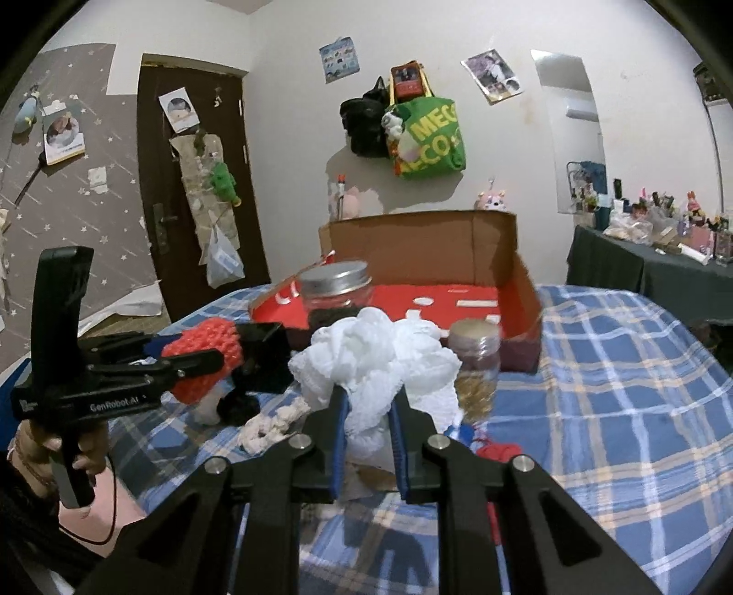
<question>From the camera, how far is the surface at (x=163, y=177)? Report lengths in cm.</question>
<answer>98.3cm</answer>
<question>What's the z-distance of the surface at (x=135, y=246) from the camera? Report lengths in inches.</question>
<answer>34.9in</answer>
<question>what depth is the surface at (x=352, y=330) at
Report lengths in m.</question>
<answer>0.122m</answer>
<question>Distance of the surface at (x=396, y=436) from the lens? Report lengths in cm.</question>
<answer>8.0cm</answer>
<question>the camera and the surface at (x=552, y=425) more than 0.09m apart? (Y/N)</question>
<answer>Y</answer>
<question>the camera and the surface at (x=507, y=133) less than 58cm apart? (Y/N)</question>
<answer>N</answer>
